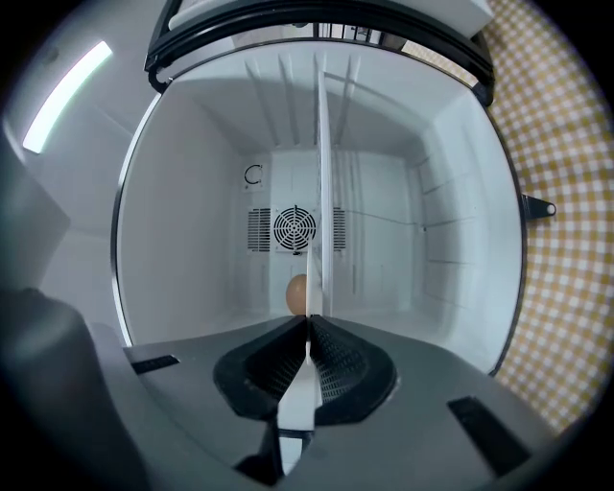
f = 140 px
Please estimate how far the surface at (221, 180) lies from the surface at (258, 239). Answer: The distance is about 13.3 cm.
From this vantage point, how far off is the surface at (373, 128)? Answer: Roughly 20.3 cm from the viewpoint.
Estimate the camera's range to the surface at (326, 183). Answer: Approximately 11.1 cm.
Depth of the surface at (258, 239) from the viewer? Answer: Around 28.2 cm.
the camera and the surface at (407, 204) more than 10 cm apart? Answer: yes
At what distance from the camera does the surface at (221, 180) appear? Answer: Estimated at 23.1 cm.
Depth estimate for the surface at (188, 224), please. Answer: 17.0 cm or so.
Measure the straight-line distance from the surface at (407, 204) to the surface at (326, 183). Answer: Roughly 25.8 cm.
